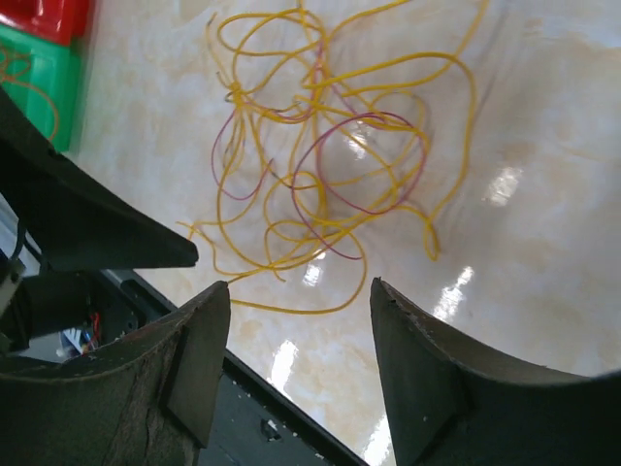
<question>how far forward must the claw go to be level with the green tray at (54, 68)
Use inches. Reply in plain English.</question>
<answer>The gripper's remaining advance to be level with the green tray at (54, 68) is 10.4 inches.</answer>
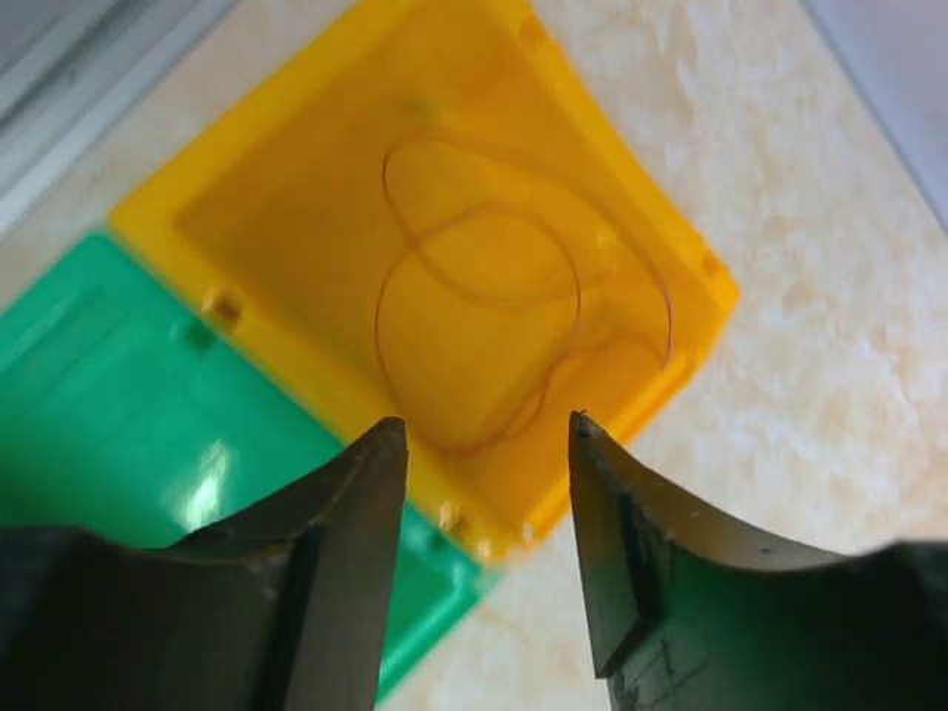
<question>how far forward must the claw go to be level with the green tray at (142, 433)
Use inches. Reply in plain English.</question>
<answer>The gripper's remaining advance to be level with the green tray at (142, 433) is 1.3 inches.</answer>
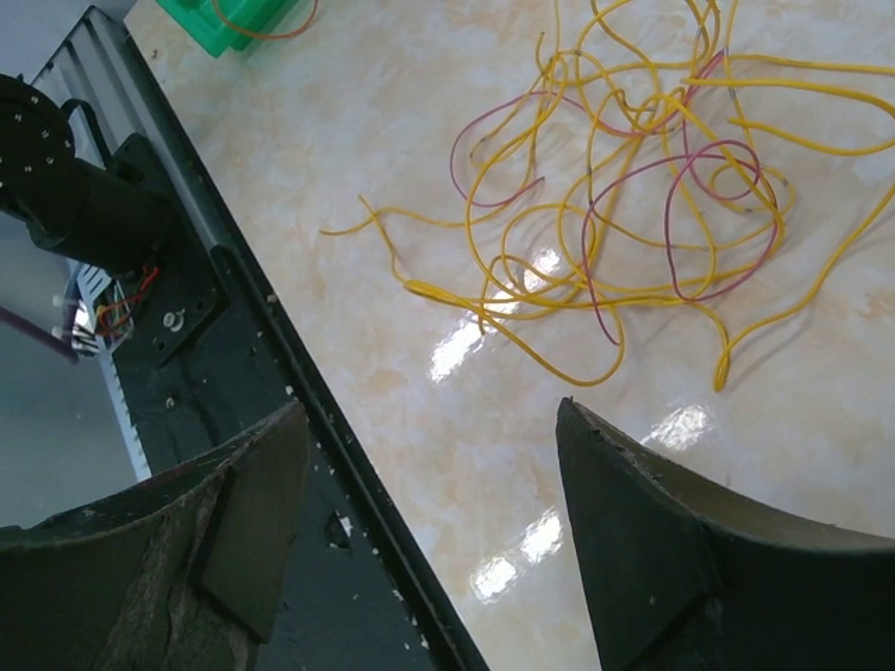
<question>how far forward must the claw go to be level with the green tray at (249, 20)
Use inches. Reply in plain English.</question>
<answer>The gripper's remaining advance to be level with the green tray at (249, 20) is 12.9 inches.</answer>
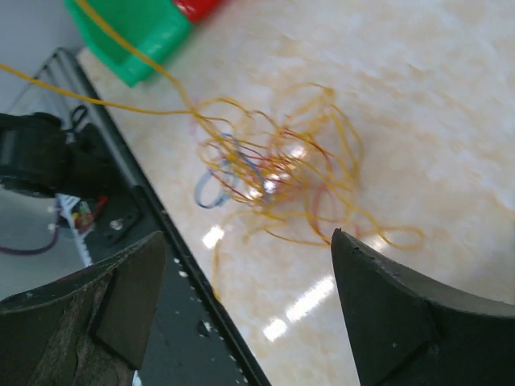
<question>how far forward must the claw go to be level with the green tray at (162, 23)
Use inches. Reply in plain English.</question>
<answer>The gripper's remaining advance to be level with the green tray at (162, 23) is 13.8 inches.</answer>
